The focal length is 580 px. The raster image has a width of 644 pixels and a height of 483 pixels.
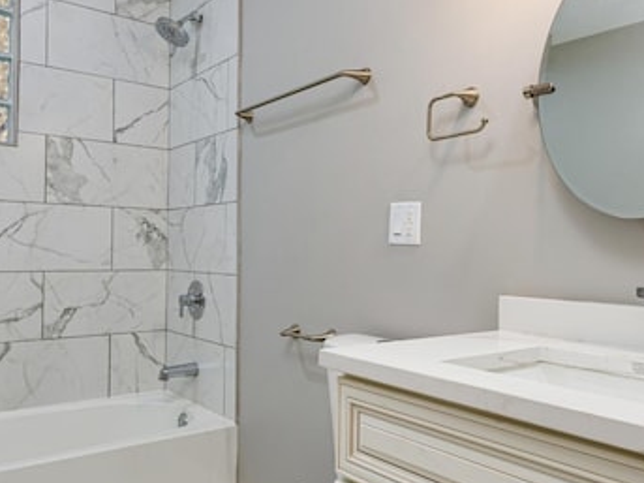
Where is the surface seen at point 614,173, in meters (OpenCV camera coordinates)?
(0.60, -0.14, 1.19)

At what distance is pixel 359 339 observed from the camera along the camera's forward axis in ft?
5.47

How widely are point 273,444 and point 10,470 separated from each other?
882mm

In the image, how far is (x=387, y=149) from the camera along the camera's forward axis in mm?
1721

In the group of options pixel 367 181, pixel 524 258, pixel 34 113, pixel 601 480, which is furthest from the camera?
pixel 34 113

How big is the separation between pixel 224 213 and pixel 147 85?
869 mm

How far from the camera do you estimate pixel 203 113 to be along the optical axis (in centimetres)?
264

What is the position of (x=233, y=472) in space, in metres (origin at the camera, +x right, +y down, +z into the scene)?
(-0.36, 0.95, 2.39)

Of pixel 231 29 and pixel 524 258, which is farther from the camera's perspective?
pixel 231 29

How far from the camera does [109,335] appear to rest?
2.75m

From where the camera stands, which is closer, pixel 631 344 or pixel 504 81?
pixel 631 344

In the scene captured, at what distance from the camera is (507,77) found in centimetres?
140

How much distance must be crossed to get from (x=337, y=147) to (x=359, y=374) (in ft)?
3.50

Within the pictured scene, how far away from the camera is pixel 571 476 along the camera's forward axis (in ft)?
2.28

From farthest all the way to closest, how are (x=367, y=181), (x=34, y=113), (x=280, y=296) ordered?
(x=34, y=113) > (x=280, y=296) > (x=367, y=181)

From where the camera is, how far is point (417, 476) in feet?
2.91

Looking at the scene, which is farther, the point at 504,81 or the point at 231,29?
the point at 231,29

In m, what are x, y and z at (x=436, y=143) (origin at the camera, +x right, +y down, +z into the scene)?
(0.31, -0.26, 1.57)

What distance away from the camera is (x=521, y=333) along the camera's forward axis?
4.31 ft

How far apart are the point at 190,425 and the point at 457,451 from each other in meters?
1.86

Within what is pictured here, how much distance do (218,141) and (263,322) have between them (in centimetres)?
83

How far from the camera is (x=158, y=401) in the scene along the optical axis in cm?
273

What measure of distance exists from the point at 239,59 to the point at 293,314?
3.54 feet
